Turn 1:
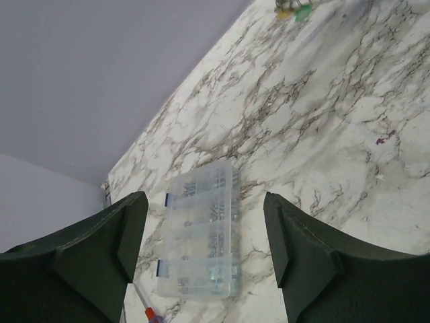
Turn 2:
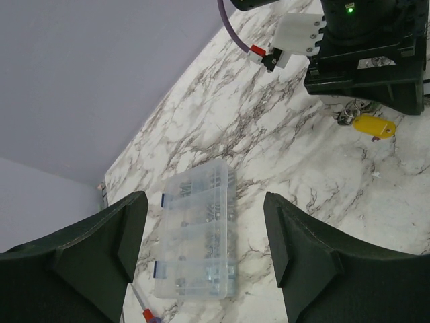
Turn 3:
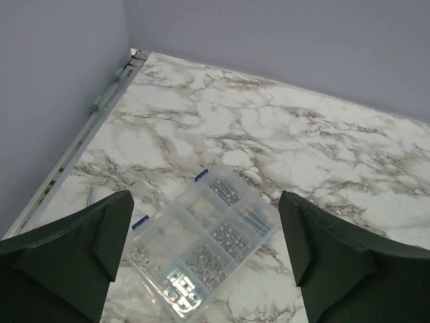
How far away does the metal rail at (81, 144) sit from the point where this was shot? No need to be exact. approximately 483 millimeters
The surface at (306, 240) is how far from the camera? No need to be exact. approximately 110 millimeters
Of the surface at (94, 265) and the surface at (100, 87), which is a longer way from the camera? the surface at (100, 87)
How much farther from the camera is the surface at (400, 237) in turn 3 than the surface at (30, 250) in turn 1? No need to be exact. 378 millimeters
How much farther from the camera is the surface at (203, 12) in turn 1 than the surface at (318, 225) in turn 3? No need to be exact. 534 millimeters
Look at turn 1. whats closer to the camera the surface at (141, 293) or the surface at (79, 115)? the surface at (141, 293)
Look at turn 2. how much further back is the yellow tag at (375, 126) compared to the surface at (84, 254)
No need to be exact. approximately 236 millimeters
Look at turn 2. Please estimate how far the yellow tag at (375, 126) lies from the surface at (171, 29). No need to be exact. approximately 514 millimeters
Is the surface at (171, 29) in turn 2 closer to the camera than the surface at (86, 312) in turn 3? no
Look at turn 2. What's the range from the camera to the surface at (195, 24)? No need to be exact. approximately 642 millimeters
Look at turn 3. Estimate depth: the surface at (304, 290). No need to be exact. approximately 112 millimeters
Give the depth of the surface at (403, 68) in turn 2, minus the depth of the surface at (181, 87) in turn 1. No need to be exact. -468 millimeters
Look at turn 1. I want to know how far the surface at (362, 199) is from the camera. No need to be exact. approximately 306 millimeters
